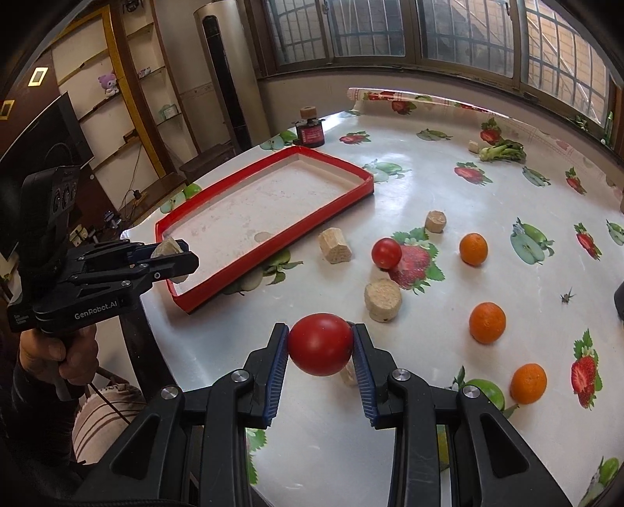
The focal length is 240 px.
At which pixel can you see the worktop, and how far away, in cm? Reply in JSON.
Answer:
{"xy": [449, 203], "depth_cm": 29.7}

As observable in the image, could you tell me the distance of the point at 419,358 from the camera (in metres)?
0.180

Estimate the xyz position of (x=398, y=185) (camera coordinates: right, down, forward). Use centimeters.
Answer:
(12.3, -12.7, 33.8)

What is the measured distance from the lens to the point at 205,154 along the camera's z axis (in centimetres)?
146.5

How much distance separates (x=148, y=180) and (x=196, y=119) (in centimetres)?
69.6

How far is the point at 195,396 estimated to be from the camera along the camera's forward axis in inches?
2.60

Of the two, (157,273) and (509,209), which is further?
(509,209)

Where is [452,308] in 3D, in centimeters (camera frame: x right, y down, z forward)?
(12.9, 3.8, 20.2)

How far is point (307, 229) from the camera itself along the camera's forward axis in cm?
28.4

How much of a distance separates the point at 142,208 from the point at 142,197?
0.551 ft

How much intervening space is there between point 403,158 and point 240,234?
12.51 inches

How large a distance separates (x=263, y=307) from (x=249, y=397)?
0.561 feet

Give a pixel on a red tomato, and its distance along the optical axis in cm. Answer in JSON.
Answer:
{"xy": [321, 343], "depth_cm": 10.1}

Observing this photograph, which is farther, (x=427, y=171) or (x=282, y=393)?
(x=427, y=171)

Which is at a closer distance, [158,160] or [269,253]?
[269,253]

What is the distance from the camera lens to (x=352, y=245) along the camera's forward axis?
0.896ft

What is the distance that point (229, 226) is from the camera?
1.085 ft

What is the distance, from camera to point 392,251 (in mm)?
227

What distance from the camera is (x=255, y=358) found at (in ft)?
0.283
